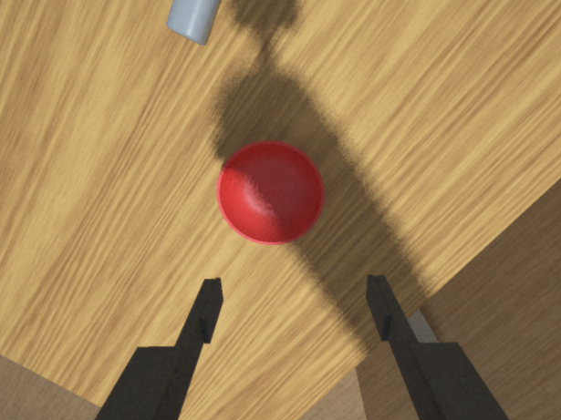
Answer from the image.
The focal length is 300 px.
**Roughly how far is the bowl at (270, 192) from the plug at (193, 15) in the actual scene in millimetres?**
163 millimeters

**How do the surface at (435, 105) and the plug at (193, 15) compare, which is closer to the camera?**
the plug at (193, 15)

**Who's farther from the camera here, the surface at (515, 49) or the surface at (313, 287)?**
the surface at (313, 287)

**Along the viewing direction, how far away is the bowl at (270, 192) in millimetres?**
309 millimeters

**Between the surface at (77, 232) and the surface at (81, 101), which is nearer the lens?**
the surface at (81, 101)

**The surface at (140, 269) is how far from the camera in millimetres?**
352 millimeters

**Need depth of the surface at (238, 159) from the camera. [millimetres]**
285 millimeters

